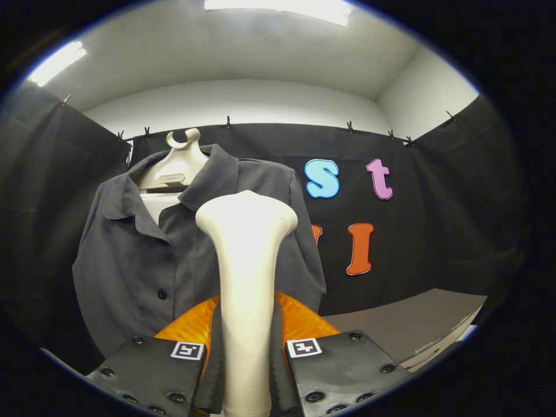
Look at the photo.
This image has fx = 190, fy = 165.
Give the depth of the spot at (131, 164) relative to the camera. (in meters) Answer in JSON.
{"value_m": 1.048}
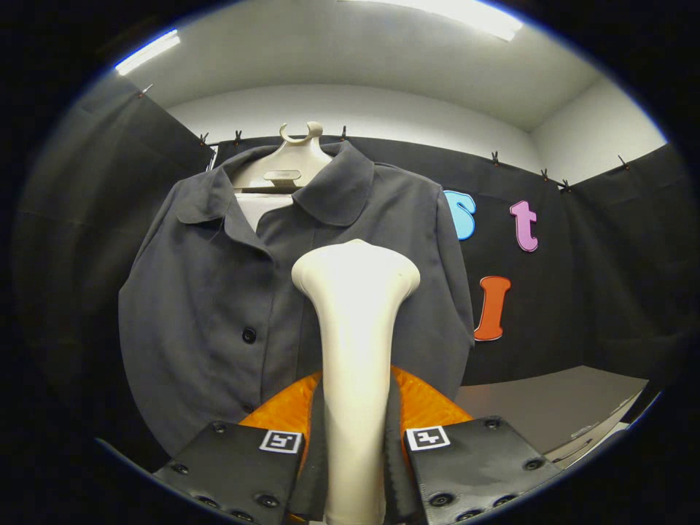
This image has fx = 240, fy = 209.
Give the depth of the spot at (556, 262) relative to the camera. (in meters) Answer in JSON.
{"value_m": 0.920}
